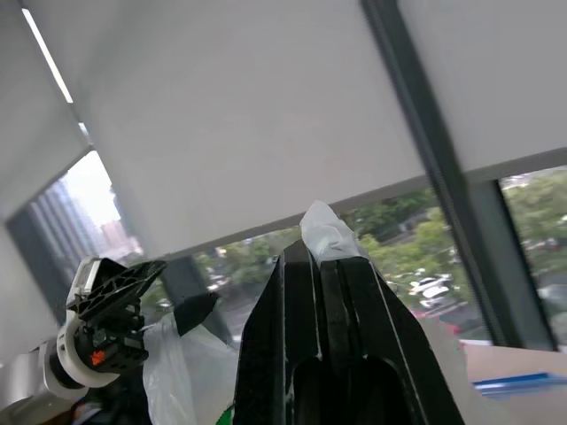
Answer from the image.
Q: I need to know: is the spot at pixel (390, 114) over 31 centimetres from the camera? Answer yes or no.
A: Yes.
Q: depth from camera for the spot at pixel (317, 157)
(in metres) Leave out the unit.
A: 0.870
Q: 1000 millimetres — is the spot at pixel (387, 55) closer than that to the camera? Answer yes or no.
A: Yes.
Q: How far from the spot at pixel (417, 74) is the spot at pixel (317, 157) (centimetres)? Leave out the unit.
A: 29.1
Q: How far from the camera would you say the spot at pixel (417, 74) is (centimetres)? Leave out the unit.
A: 67.7
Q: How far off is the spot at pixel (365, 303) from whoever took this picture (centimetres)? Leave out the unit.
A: 6.7
